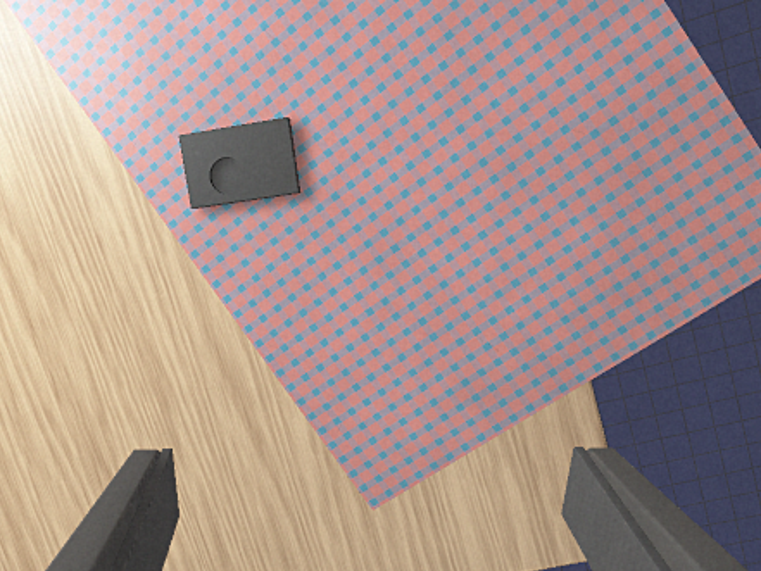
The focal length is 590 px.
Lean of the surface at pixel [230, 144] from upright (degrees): 90
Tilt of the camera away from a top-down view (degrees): 7
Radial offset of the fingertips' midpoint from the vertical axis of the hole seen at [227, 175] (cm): 13
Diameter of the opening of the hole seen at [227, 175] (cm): 2
